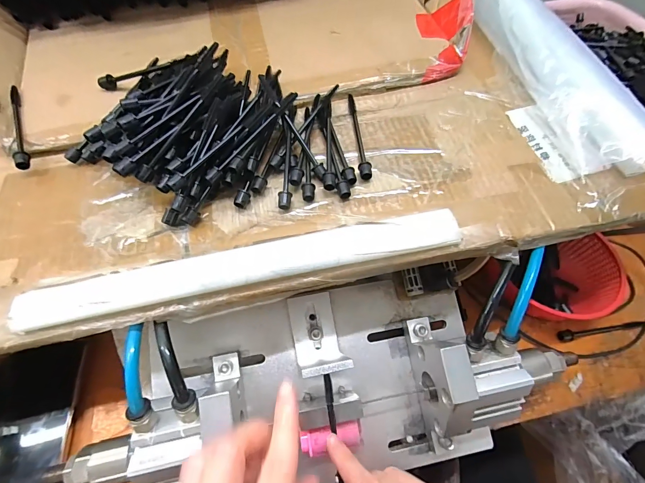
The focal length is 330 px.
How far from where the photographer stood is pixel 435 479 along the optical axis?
17.03 inches

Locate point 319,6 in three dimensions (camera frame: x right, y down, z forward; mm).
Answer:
(-4, -256, 360)

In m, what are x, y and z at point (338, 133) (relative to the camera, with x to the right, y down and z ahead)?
(0.014, -0.095, 0.292)

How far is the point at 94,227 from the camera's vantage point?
0.810 ft

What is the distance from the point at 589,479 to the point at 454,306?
487 millimetres

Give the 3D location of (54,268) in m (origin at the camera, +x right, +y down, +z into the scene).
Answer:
(-0.186, 0.019, 0.230)

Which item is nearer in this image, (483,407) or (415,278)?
(483,407)

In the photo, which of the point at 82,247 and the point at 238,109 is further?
the point at 238,109

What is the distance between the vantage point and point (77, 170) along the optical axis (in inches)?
10.83

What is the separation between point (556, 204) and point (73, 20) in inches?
19.33

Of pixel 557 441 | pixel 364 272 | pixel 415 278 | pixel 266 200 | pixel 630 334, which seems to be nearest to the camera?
pixel 364 272

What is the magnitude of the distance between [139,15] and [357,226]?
0.331 meters

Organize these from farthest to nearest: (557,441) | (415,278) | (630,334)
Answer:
(557,441) > (630,334) > (415,278)

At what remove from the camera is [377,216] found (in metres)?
0.249

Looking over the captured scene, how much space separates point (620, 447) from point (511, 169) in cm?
57.5

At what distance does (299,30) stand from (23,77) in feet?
0.876

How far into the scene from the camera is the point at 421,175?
0.880 feet

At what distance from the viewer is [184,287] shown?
8.37 inches

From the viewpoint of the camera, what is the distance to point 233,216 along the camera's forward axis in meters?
0.252

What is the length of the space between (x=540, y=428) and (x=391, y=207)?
1.977 feet

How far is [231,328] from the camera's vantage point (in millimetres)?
284

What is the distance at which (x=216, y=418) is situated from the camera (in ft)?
0.685

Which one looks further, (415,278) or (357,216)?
(415,278)
